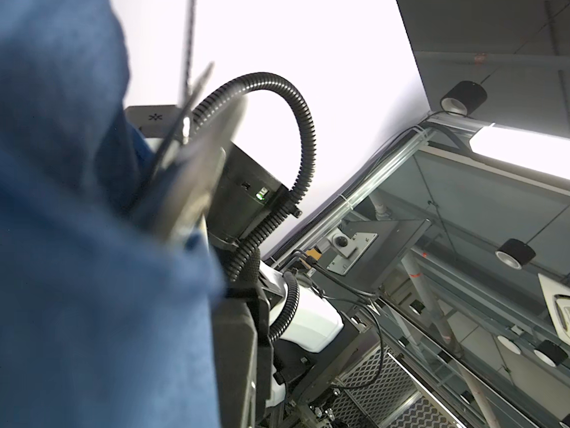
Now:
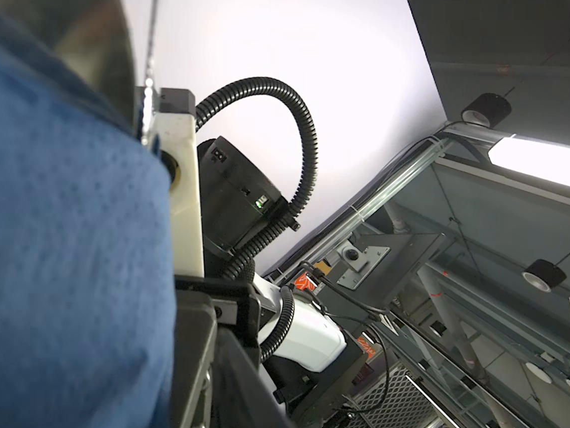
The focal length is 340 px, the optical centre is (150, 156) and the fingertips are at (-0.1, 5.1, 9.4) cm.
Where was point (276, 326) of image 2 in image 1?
[282, 310]
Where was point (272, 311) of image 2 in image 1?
[279, 295]
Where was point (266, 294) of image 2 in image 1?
[271, 279]
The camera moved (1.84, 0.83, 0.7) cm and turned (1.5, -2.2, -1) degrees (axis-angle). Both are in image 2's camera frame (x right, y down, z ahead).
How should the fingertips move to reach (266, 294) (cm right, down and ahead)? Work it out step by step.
Same point in image 1: (271, 279)
Lens distortion: small
Without the rotation = (271, 279) rotated by (-1.5, 2.2, 1) degrees = (285, 293)
Parallax in x = 285 − 266 = 19 px
Pixels from centre = 285 − 150 = 135 px
Depth = (focal length × move right − pixels from centre × move ahead) ÷ parallax = (340 × 1.84 − 135 × 0.7) ÷ 19 = (625.6 − 94.5) ÷ 19 = 531.1 ÷ 19 = 28.0 cm
Right of the camera ≈ 9.6 cm
Down from the camera ≈ 10.6 cm
From the fingertips = (right, down, depth) − fingertips = (9.6, 10.6, 28.0) − (-0.1, 5.1, 9.4) = (9.7, 5.5, 18.6) cm
Between the fingers? no
